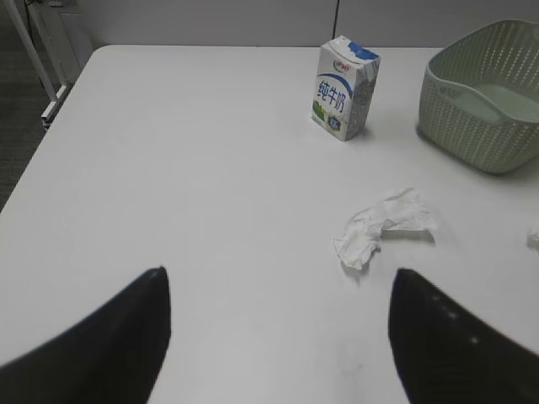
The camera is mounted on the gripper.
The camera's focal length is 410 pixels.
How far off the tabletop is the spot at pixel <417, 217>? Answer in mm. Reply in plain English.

It's 19 mm up.

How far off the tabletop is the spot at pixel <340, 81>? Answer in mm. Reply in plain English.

Its height is 81 mm.

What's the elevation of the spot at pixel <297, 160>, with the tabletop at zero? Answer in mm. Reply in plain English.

It's 0 mm up.

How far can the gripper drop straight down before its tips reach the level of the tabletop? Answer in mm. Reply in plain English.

The tips are 243 mm up.

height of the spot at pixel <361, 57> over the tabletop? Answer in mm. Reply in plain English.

Its height is 108 mm.

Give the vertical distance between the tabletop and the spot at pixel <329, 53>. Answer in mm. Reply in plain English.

Its height is 103 mm.

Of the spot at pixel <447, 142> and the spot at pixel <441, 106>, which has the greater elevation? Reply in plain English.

It's the spot at pixel <441, 106>.

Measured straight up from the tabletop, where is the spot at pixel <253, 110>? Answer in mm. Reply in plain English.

It's 0 mm up.

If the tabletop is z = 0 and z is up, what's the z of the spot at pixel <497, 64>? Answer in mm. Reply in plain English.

It's 41 mm up.

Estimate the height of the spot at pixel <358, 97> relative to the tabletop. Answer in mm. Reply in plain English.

It's 65 mm up.

